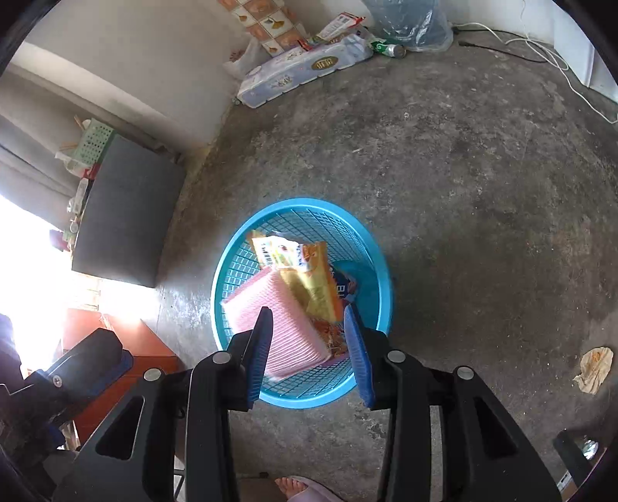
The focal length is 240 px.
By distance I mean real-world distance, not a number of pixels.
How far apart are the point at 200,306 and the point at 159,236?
1.433ft

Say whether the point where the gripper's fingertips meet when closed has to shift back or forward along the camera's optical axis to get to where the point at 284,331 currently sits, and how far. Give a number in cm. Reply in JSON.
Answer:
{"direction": "forward", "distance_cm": 8.7}

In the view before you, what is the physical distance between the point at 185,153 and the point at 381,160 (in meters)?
0.917

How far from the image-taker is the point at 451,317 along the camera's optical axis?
341 mm

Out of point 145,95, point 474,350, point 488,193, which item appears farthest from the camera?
point 145,95

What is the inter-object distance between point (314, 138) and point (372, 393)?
2.112 feet

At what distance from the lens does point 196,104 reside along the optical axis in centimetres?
77.3

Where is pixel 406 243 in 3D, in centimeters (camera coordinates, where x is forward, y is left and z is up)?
(41.3, -18.4, 2.3)

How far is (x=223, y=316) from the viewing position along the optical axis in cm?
32.3

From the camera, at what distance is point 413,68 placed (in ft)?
1.595

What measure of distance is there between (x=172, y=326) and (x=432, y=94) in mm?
1097

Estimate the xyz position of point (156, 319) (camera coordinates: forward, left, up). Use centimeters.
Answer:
(81.7, 62.2, -26.5)

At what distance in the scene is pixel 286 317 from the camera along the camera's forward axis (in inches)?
8.46

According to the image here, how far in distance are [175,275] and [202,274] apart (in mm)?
187

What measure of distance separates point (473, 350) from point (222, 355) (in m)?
0.406

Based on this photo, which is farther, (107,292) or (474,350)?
(107,292)

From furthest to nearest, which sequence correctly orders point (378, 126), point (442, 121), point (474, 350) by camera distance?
point (378, 126)
point (442, 121)
point (474, 350)

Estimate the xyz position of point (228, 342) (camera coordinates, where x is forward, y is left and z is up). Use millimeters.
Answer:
(306, 111, -122)

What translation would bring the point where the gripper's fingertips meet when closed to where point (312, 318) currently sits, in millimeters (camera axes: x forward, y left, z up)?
(93, -4, -24)

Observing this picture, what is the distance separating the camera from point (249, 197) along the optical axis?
2.174ft

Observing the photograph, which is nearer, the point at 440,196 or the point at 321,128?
the point at 440,196

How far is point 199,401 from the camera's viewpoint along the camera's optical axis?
2.11 inches

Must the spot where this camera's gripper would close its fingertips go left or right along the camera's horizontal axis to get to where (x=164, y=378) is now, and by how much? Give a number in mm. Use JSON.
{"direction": "left", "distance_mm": 51}

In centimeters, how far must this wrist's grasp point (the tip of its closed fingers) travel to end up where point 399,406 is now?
7.9

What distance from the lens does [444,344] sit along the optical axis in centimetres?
33.5

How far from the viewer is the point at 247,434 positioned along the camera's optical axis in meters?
0.484

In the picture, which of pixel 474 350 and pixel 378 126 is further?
pixel 378 126
